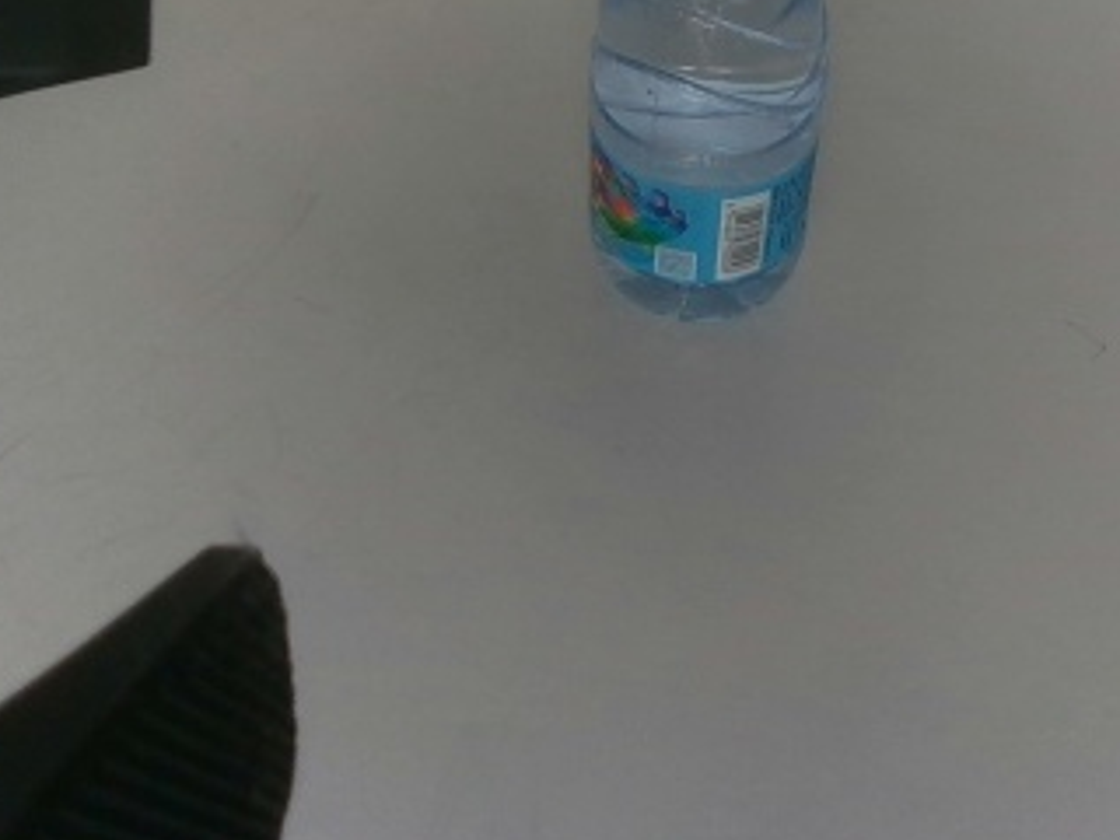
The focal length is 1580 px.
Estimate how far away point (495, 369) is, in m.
0.47
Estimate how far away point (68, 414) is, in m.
0.45
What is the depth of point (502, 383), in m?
0.46
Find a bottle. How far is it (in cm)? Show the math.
Pixel: (712, 57)
Endpoints: (596, 36), (827, 36)
Size in pixels = 827 - 596 = 231 px
Real size: about 6.0 cm
Depth = focal length * real size / size in pixels = 1580 * 6.0 / 231 = 41.0 cm
